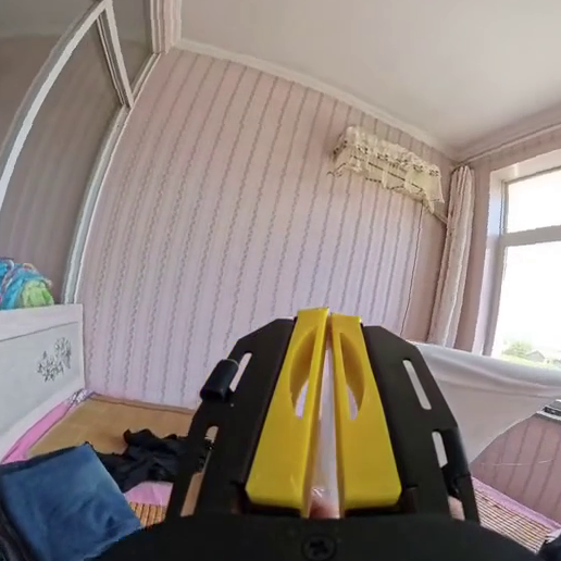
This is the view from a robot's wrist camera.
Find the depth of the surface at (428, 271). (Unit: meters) 2.402 m
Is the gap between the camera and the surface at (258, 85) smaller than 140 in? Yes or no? Yes
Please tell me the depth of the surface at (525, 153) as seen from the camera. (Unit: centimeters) 192.0 cm
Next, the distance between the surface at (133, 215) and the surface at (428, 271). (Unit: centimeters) 229.6 cm
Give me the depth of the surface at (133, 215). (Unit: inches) 74.5 in
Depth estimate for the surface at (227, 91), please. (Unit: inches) 82.5 in
